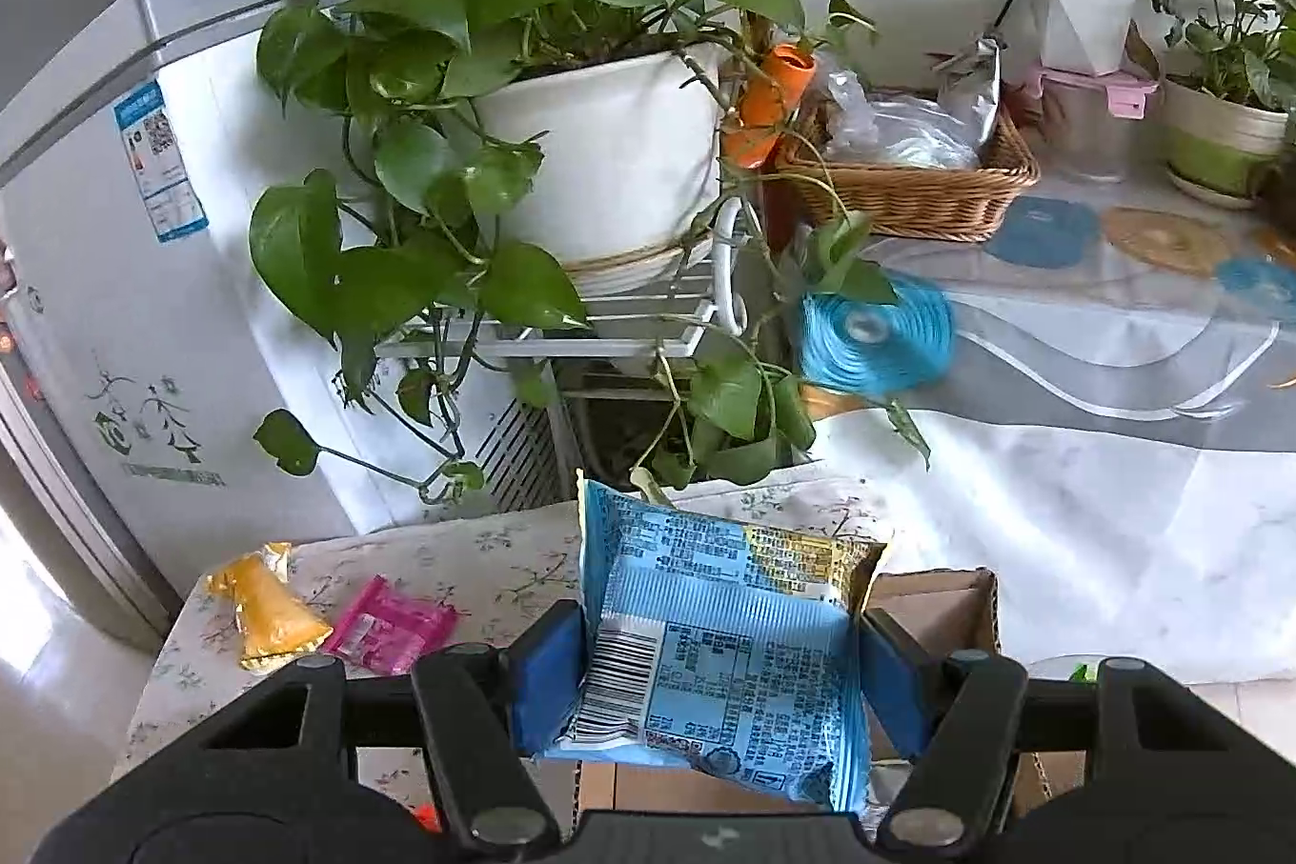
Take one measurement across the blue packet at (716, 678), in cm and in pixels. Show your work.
Physical size ≈ 4.8 cm
Edge pixels: (699, 770), (745, 524)
Apparent size = √((745 − 699)² + (770 − 524)²) = 250 px
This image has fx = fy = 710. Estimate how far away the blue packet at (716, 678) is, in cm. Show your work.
Depth = focal length × physical size ÷ apparent size = 710 × 4.8 ÷ 250 = 13.6 cm
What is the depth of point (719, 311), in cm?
41.8
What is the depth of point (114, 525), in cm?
69.3
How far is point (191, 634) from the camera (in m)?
0.453
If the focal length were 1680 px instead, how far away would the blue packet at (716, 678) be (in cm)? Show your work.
Depth = focal length × physical size ÷ apparent size = 1680 × 4.8 ÷ 250 = 32.3 cm
